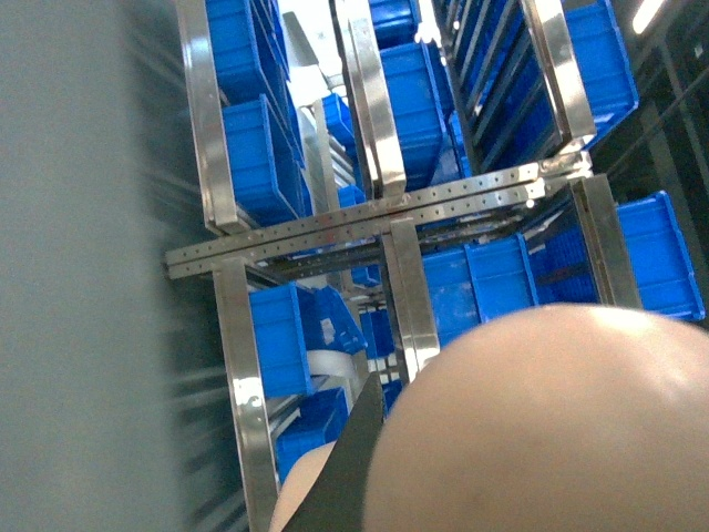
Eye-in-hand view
<question>Give the depth of the spot at (640,386) relative to the camera.</question>
<answer>Approximately 0.06m</answer>
<question>Say how far the spot at (604,59) is from the spot at (257,47).</question>
<answer>Approximately 1.08m</answer>
<question>distance from camera to the spot at (604,59)?</question>
<answer>Approximately 1.40m</answer>
<question>Tell me the distance between the camera and the spot at (224,310).</question>
<answer>Approximately 1.37m</answer>
<question>Where along the depth axis is the spot at (246,224), counting from the camera?</question>
<answer>Approximately 1.39m</answer>
<question>Tell me how far into the scene the spot at (633,228) sits, measured from the camera.</question>
<answer>Approximately 1.33m</answer>
<question>If you stretched a string from the spot at (633,228) straight to the spot at (224,310), how long would it be?</question>
<answer>Approximately 1.26m</answer>
<question>Depth reading at the spot at (274,192)?</question>
<answer>Approximately 1.18m</answer>
